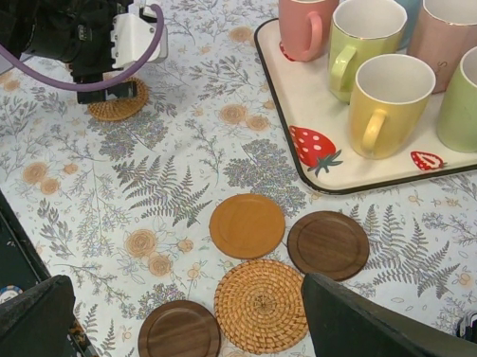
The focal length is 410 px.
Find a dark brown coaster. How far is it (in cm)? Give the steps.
Position in the image: (178, 335)
Endpoints: (138, 341), (219, 341)
Size in the image = 219 - 138 = 81 px
True size: about 8.8 cm
Depth = focal length * true size / size in the image = 410 * 8.8 / 81 = 44.5 cm
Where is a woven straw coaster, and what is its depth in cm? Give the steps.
Position in the image: (257, 297)
Endpoints: (254, 261), (265, 352)
Size in the image = sqrt((265 - 254)^2 + (352 - 261)^2) = 92 px
True size: about 10.2 cm
Depth = focal length * true size / size in the image = 410 * 10.2 / 92 = 45.5 cm
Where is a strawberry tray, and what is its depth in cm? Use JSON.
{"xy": [335, 170], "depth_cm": 51.5}
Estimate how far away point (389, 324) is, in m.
0.093
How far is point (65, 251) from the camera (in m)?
0.527
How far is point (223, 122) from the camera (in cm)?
59.1
